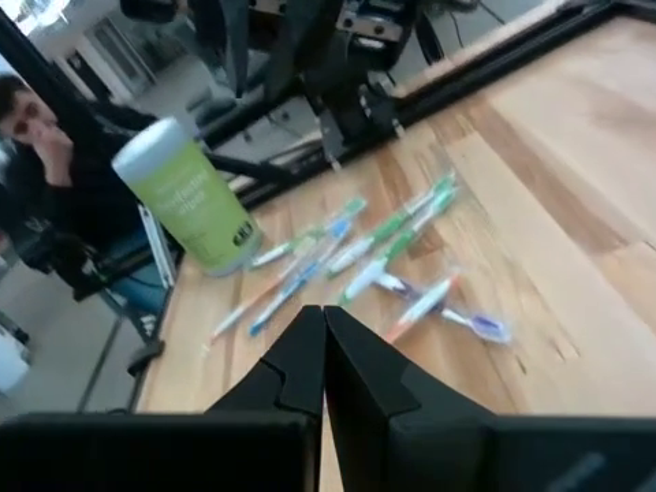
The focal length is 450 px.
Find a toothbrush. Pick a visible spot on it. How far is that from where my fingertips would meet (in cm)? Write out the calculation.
Where the fingertips would meet: at (323, 323), depth ≈ 10.9 cm
Toothbrush: at (354, 252), depth ≈ 51.4 cm
Ahead = object depth - fingertip depth = 51.4 - 10.9 = 40.5 cm
Right of the fingertips ≈ 7.6 cm
Down from the fingertips ≈ -1.4 cm
Total distance = √(ahead² + right² + down²) = √(40.5² + 7.6² + (-1.4)²) = 41.2 cm
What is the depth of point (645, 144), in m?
0.403
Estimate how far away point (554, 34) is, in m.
0.604
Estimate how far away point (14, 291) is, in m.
3.992
